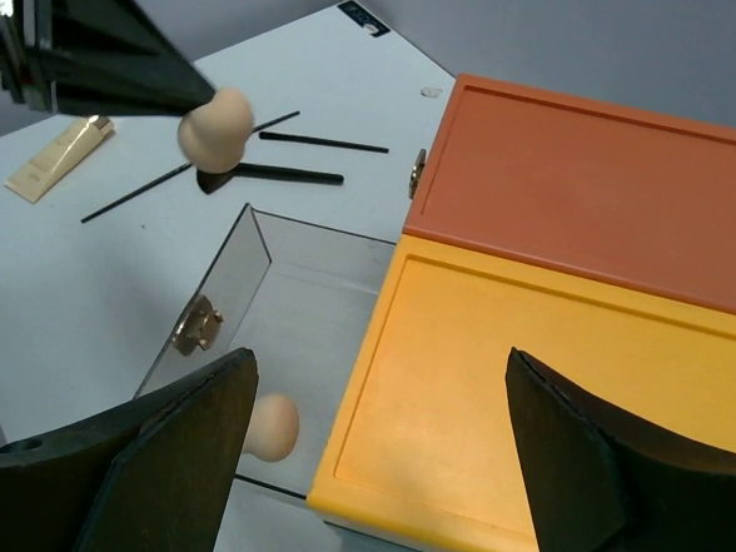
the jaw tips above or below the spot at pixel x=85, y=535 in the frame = Above.
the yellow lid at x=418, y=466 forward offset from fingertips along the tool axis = 7 mm.
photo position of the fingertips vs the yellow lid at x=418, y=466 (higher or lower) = Higher.
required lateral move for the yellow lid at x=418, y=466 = Right.
